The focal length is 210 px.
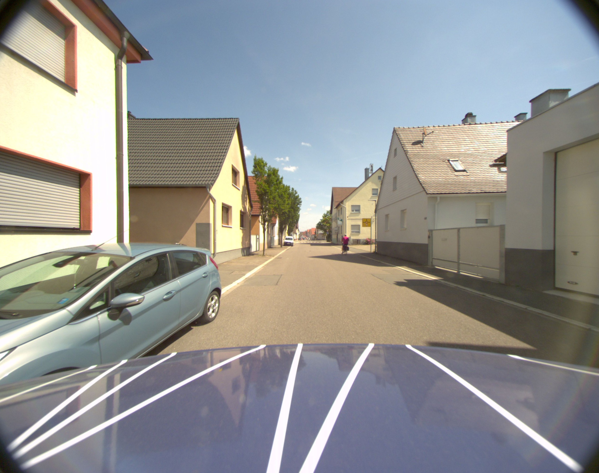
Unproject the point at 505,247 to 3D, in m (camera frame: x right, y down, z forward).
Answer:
(6.42, 0.25, 6.60)

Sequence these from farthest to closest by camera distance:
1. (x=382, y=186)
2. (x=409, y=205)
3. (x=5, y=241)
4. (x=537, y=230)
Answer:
1. (x=382, y=186)
2. (x=409, y=205)
3. (x=537, y=230)
4. (x=5, y=241)

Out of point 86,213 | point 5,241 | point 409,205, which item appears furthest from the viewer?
point 409,205

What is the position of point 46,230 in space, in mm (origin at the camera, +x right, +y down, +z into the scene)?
(-4693, -156, 3880)

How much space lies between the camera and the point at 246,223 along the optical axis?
1712cm

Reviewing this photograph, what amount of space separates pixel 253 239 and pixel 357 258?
9.99 m

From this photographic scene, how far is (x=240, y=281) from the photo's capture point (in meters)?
8.15

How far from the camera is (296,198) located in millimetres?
28310

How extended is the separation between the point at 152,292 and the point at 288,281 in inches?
213

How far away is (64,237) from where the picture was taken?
4196 mm

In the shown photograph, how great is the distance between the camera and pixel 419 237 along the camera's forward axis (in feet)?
38.6

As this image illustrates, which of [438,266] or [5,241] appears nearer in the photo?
[5,241]

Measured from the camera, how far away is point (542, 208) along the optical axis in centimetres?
555

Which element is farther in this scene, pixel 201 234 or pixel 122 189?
pixel 201 234

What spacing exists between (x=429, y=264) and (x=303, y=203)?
68.4 ft

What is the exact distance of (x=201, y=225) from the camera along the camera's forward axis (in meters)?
10.3

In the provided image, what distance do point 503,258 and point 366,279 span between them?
427cm

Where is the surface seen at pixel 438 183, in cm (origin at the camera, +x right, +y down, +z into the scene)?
(745, -302, 1139)

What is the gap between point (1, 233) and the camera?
332 cm

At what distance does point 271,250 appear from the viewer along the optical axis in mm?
25669

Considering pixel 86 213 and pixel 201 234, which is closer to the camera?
pixel 86 213

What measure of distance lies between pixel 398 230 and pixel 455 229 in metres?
3.96

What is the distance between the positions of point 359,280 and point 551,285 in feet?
16.7
